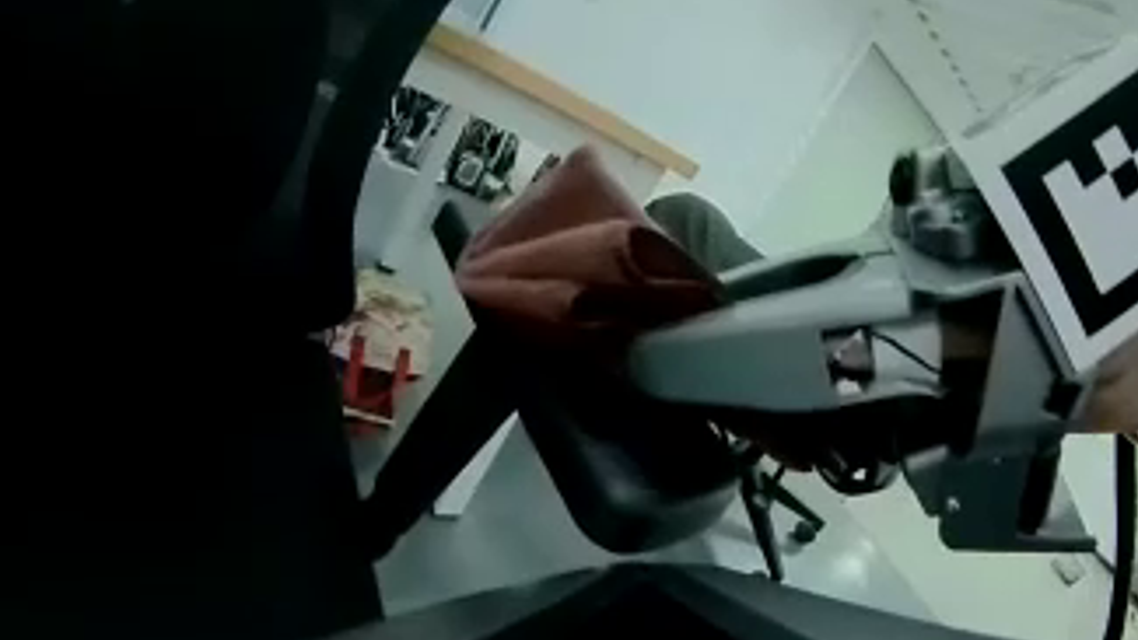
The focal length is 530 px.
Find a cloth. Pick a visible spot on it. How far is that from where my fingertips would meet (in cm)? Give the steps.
Where the fingertips would meet: pixel (679, 554), depth ~ 11.0 cm
Cloth: pixel (579, 267), depth ~ 17.5 cm
Ahead = object depth - fingertip depth = 17.5 - 11.0 = 6.5 cm
Right of the fingertips ~ -2.9 cm
Down from the fingertips ~ -6.8 cm
Distance = sqrt(ahead**2 + right**2 + down**2) = sqrt(6.5**2 + (-2.9)**2 + (-6.8)**2) = 9.8 cm
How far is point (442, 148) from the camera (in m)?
1.38
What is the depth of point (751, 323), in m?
0.16
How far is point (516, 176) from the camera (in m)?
2.68
